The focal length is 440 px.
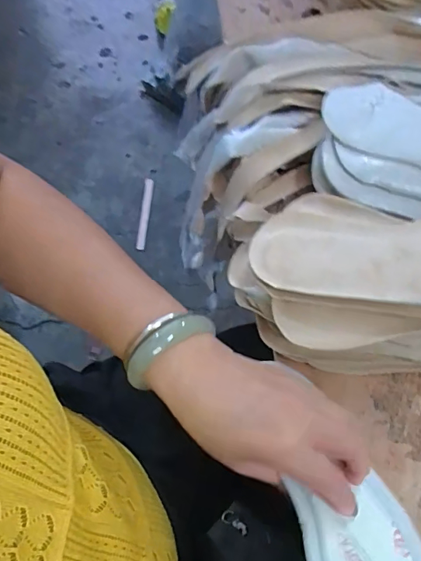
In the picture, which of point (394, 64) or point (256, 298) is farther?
point (394, 64)

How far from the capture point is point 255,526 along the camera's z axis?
34.38 inches

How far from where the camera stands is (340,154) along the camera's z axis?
0.417 meters

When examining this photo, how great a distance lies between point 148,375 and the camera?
0.291m

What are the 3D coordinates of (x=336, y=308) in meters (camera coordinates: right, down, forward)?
(0.093, 0.023, 0.314)

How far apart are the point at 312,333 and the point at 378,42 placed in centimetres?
34.6

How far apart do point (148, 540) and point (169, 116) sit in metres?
1.494

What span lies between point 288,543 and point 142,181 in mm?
1151

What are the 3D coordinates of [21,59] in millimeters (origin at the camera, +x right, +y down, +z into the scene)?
(-671, -768, 1936)

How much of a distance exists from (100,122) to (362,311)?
60.67 inches

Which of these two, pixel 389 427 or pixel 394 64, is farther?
pixel 394 64

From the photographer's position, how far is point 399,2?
51.1 cm

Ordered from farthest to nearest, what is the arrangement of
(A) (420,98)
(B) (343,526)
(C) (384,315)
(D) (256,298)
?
(A) (420,98), (D) (256,298), (C) (384,315), (B) (343,526)

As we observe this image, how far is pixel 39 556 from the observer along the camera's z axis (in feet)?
0.680

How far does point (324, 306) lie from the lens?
12.41 inches

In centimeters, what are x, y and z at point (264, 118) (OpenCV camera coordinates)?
(5.8, -15.2, 47.6)

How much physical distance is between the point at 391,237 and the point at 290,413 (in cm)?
17.3

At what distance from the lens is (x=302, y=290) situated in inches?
12.55

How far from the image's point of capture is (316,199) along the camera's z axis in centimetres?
37.6

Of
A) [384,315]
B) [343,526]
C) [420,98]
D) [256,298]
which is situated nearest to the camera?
[343,526]

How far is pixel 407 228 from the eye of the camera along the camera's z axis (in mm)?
349

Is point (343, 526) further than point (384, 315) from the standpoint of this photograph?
No

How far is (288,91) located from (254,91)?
0.115 ft
